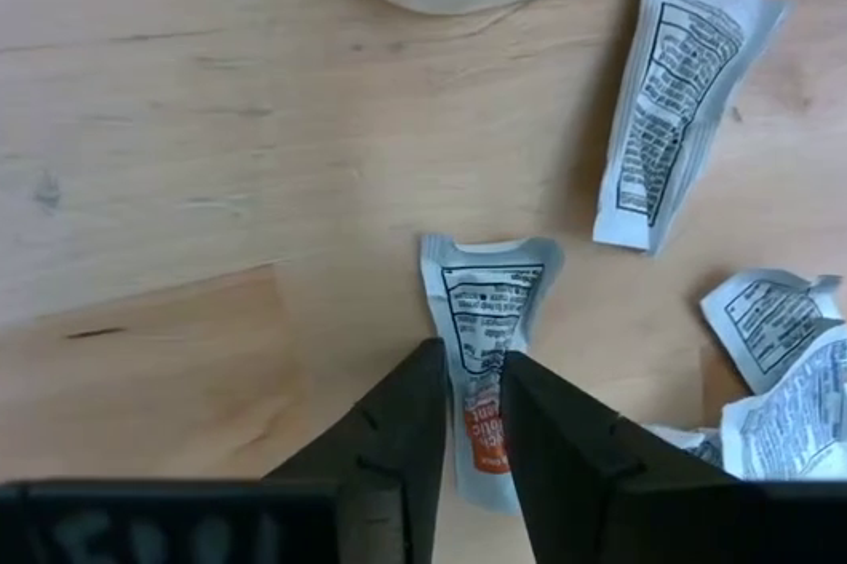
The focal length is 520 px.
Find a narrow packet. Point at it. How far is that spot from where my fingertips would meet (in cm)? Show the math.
Where the fingertips would meet: pixel (466, 372), depth ≈ 11.0 cm
Narrow packet: pixel (486, 301), depth ≈ 10.7 cm
Forward = object depth - fingertip depth = 10.7 - 11.0 = -0.3 cm
Right of the fingertips ≈ 0.4 cm
Down from the fingertips ≈ -1.5 cm
Straight-line distance = √(forward² + right² + down²) = √((-0.3)² + 0.4² + (-1.5)²) = 1.6 cm
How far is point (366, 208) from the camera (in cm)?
10.1
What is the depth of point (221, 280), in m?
0.10
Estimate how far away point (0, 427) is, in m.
0.09
